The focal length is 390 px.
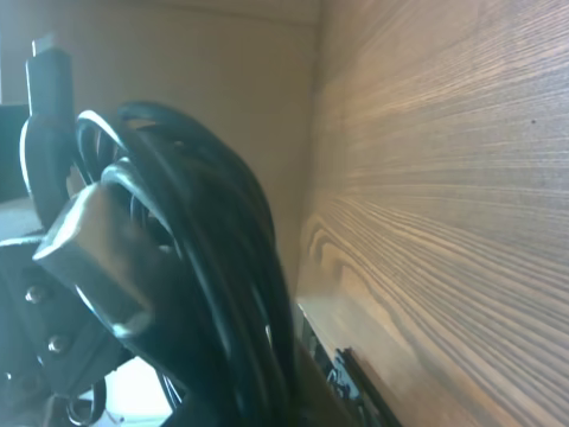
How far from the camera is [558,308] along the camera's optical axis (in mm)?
249

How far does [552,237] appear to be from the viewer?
0.840 ft

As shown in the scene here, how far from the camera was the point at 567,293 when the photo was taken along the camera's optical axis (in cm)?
24.4

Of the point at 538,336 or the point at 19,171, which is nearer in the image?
the point at 19,171

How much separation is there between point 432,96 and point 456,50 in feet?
0.165

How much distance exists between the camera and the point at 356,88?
635 mm

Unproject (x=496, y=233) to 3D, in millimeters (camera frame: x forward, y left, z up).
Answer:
(306, -164, -15)

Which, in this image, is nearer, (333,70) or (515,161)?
(515,161)

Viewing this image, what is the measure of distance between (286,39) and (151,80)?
336 mm

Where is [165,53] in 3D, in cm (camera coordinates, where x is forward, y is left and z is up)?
(89.5, 28.4, 37.8)

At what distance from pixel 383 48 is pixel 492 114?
0.266m

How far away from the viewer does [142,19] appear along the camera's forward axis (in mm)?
880

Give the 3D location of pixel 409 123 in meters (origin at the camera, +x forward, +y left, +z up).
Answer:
(0.453, -0.144, 0.104)

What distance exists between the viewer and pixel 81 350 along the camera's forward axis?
0.466 feet

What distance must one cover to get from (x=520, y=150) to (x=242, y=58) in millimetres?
752

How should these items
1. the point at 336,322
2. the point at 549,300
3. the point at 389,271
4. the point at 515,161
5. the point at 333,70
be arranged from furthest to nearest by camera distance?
the point at 333,70
the point at 336,322
the point at 389,271
the point at 515,161
the point at 549,300

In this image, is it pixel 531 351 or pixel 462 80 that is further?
pixel 462 80

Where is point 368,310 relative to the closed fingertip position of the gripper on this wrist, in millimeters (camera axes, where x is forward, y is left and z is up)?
(444, -120, -99)

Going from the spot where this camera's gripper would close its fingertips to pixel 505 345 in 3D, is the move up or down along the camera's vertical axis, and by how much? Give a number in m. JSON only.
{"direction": "down", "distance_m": 0.063}

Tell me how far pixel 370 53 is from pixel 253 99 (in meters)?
0.398

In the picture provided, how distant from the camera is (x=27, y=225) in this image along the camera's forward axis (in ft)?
0.534

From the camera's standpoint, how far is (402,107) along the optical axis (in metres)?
0.472

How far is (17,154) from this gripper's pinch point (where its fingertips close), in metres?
0.144

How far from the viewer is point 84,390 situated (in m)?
0.143

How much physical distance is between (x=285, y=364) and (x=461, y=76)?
14.26 inches

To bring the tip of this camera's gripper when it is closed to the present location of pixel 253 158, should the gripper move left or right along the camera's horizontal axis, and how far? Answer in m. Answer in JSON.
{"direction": "left", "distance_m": 0.074}

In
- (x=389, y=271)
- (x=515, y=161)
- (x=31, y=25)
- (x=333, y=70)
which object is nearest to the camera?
(x=515, y=161)
